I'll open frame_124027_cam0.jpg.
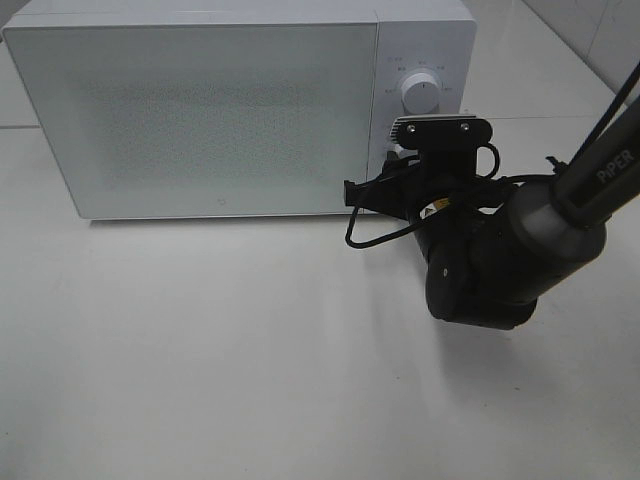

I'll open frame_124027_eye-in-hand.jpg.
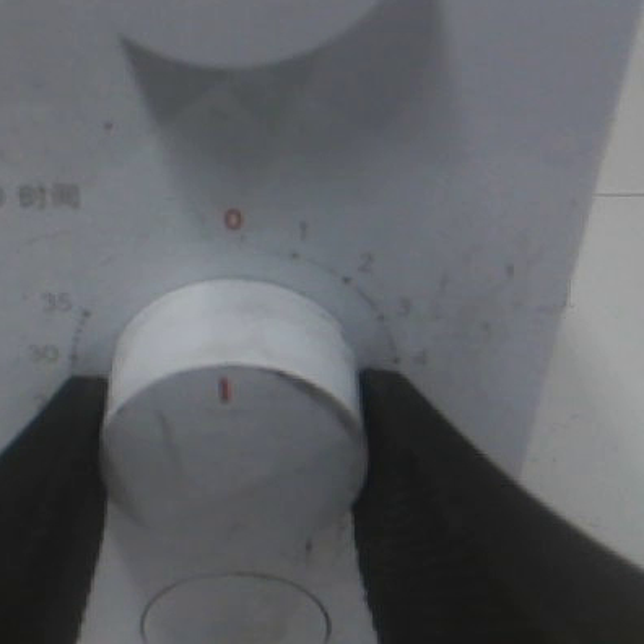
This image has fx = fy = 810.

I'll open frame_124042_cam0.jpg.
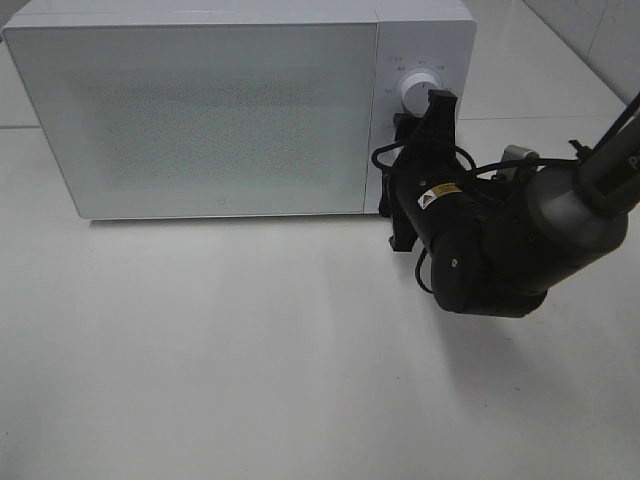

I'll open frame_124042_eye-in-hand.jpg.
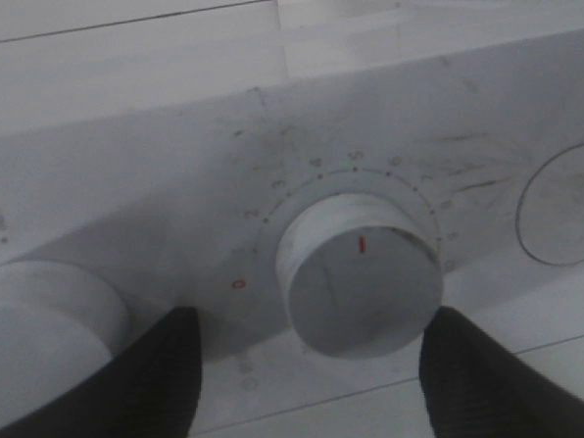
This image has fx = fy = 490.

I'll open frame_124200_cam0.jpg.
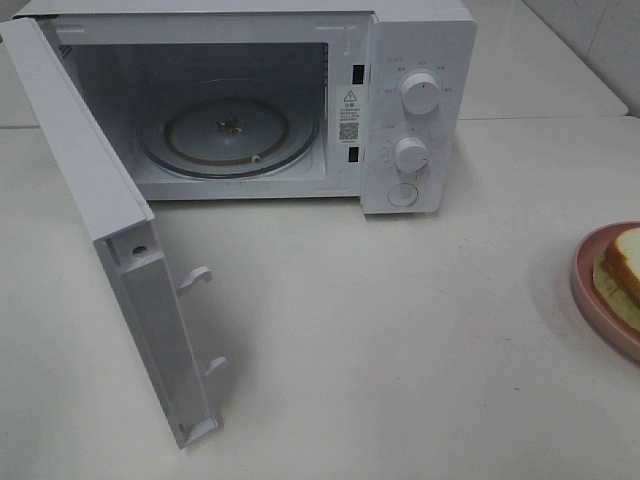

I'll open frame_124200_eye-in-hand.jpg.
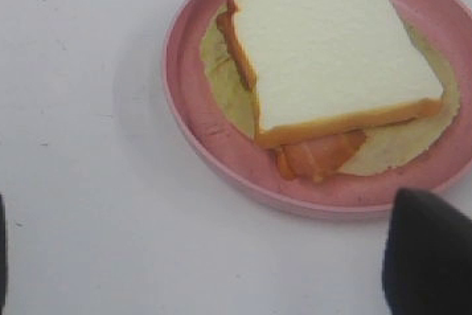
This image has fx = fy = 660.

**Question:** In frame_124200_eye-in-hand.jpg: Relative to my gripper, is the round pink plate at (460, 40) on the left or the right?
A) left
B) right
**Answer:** B

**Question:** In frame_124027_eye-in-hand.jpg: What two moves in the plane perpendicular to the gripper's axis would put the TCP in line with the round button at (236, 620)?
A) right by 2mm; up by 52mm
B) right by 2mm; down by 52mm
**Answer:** B

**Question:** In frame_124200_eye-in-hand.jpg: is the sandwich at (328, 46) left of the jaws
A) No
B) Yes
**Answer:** A

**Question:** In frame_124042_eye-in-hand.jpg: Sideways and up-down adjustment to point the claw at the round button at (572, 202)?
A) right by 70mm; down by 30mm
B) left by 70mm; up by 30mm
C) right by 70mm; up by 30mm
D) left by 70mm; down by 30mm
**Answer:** C

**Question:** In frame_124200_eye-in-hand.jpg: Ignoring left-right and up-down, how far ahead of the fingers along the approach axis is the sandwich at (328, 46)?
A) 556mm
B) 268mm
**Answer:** B

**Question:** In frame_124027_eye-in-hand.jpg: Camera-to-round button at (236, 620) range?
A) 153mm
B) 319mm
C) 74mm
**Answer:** A

